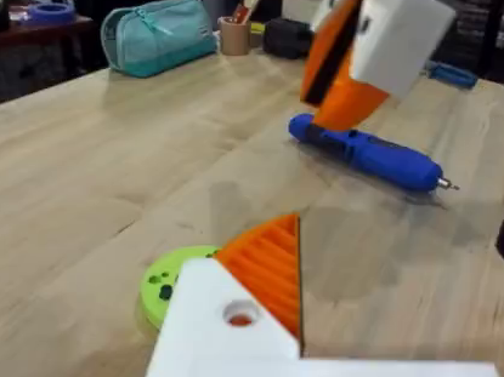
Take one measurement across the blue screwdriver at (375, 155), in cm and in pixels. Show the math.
True size: about 21.7 cm
Opposite edges: (289, 121), (449, 185)
Apparent size = sqrt((449 - 289)^2 + (185 - 121)^2) = 172 px
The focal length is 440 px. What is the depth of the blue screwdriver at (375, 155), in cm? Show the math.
Depth = focal length * true size / apparent size = 440 * 21.7 / 172 = 55.5 cm
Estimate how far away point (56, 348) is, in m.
0.310
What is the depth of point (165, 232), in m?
0.423
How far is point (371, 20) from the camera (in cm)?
23.2
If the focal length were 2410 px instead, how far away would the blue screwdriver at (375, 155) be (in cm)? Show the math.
Depth = focal length * true size / apparent size = 2410 * 21.7 / 172 = 304.1 cm
